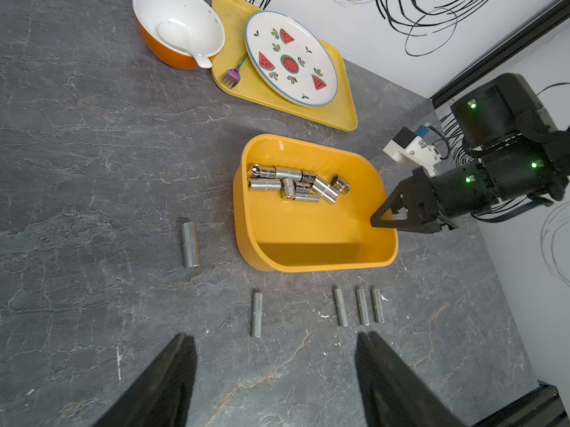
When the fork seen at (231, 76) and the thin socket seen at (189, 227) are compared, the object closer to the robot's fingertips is the thin socket.
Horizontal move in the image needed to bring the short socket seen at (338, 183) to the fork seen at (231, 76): left.
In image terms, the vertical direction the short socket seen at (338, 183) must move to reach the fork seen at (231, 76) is up.
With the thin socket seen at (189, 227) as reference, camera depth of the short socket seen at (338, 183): farther.
